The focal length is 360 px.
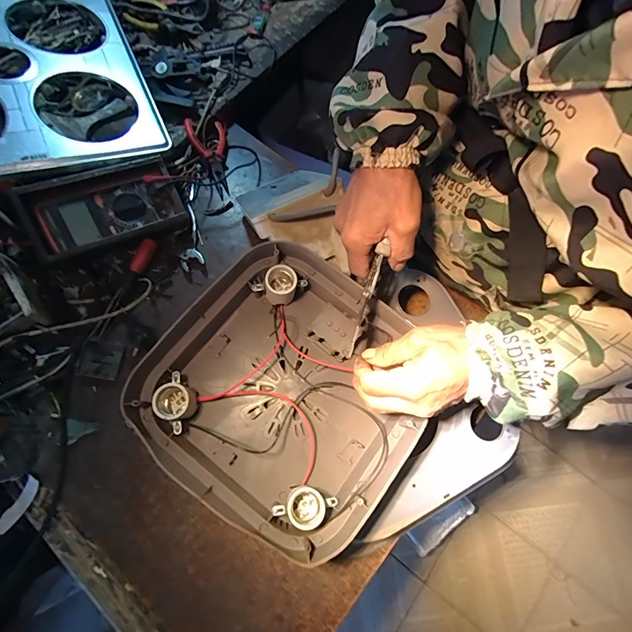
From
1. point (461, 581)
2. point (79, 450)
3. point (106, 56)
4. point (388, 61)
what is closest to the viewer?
point (388, 61)

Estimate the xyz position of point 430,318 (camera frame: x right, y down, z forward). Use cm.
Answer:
(14.7, 0.3, 46.1)

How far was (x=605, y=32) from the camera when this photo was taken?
17.2cm

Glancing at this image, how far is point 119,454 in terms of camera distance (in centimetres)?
47.7

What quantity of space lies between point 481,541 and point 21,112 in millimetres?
1470

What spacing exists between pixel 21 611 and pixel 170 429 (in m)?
1.242

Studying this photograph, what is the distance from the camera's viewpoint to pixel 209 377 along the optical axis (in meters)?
0.417

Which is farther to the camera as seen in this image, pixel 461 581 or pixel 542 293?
pixel 461 581

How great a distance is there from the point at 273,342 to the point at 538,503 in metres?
1.195

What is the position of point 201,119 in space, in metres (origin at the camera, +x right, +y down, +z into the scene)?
(-0.201, -0.345, 0.632)

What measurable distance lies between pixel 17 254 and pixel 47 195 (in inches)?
6.00

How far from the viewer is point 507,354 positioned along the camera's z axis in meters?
0.295

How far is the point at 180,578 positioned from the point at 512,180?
568 mm

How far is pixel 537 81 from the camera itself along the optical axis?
0.705ft

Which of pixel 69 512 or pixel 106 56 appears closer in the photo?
pixel 69 512

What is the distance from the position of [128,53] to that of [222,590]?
81.3cm

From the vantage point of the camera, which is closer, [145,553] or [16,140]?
[145,553]

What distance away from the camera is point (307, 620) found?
0.412m

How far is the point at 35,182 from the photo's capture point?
0.482 meters

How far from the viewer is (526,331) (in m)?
0.297

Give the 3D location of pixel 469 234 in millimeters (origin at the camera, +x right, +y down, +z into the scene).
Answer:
(166, -89, 389)

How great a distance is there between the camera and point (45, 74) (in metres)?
0.527

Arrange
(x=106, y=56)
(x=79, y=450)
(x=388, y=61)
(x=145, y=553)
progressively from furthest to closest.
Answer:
(x=106, y=56)
(x=79, y=450)
(x=145, y=553)
(x=388, y=61)
